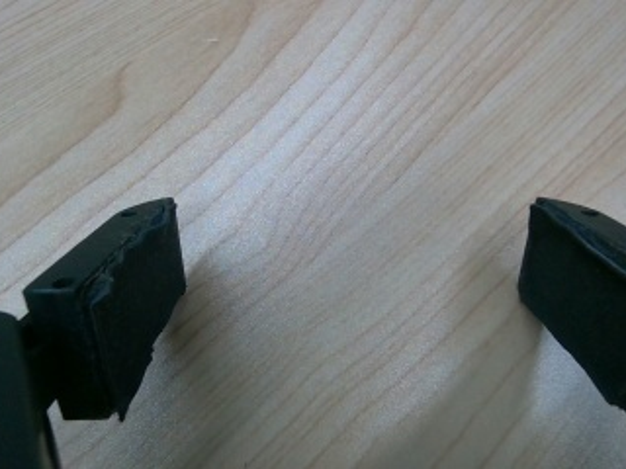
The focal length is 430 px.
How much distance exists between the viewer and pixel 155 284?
0.261 feet

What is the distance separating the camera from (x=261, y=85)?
12.9 centimetres

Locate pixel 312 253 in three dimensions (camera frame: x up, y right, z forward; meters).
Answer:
(-0.005, 0.000, 0.107)

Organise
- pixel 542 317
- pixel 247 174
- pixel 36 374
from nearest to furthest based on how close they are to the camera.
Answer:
pixel 36 374 < pixel 542 317 < pixel 247 174

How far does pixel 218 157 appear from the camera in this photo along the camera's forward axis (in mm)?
119

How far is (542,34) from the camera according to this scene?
0.445 ft

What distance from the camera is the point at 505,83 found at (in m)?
0.128

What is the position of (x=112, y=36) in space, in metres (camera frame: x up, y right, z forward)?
(0.064, -0.065, 0.137)

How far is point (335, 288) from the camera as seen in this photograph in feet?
0.338

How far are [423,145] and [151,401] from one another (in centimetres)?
9.4

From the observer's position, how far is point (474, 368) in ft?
0.312

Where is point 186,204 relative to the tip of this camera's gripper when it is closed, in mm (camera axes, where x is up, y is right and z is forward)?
(10, -46, 1)

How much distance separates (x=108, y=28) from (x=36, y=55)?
0.024 metres

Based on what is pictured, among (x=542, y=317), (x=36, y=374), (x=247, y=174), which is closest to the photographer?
(x=36, y=374)

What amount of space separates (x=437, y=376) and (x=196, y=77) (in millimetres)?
108

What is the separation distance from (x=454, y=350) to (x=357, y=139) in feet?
0.203

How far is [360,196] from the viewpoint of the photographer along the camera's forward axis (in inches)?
4.44

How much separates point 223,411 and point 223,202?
5.1 cm

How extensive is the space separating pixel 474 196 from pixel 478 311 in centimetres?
3.1

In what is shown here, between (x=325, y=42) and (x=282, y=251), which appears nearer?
(x=282, y=251)

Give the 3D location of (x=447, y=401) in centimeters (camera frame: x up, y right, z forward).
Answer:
(-3.7, 3.0, 9.3)

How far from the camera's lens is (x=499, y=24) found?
138 millimetres

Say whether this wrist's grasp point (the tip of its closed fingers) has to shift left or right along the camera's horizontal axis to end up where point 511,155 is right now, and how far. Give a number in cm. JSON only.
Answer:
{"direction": "right", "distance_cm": 4.3}

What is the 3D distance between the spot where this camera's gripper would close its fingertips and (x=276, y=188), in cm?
2.7

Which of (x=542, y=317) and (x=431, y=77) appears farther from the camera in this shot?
(x=431, y=77)

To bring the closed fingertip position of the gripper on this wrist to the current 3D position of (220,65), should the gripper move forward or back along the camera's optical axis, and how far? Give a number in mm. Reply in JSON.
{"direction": "forward", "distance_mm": 21}
